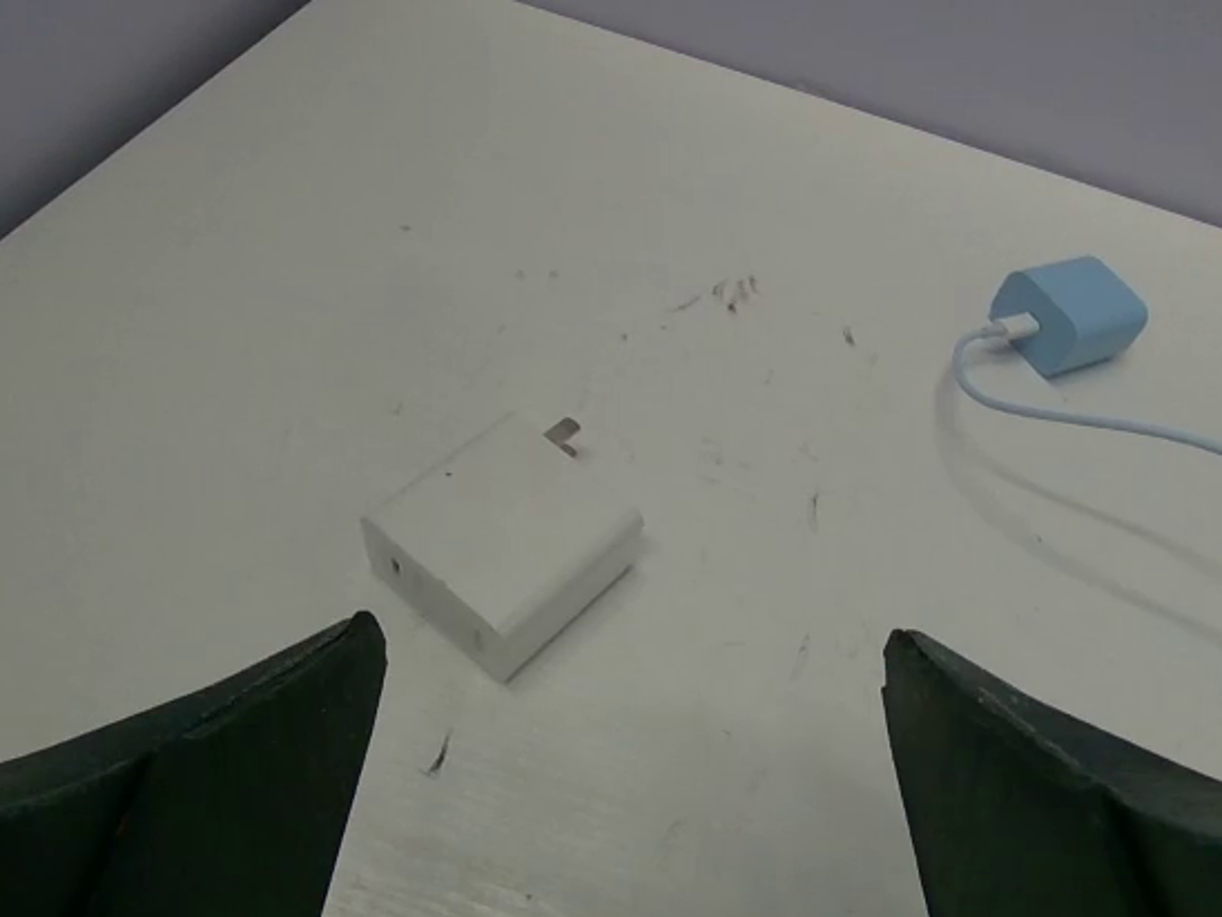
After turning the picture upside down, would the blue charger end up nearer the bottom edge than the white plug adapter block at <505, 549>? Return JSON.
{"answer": "yes"}

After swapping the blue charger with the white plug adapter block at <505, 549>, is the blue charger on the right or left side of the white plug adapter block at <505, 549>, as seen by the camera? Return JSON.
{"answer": "left"}

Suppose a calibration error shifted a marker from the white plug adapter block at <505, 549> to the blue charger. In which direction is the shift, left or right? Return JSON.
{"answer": "right"}

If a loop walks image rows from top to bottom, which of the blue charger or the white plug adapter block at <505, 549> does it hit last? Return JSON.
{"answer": "the white plug adapter block"}

